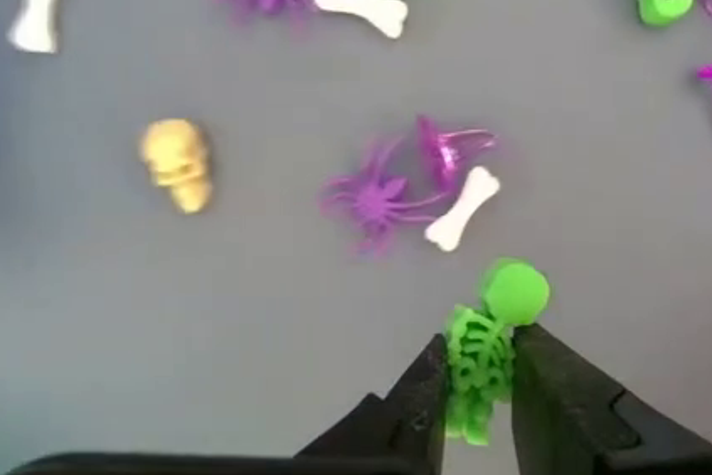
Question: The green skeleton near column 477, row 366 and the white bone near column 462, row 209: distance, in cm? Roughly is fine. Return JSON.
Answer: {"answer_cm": 6}

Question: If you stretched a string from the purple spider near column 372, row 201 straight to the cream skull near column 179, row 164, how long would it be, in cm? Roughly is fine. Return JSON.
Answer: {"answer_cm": 5}

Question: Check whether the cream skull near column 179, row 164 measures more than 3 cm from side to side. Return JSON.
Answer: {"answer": false}

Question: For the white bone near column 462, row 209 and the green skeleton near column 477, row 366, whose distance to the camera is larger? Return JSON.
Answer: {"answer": "white bone"}

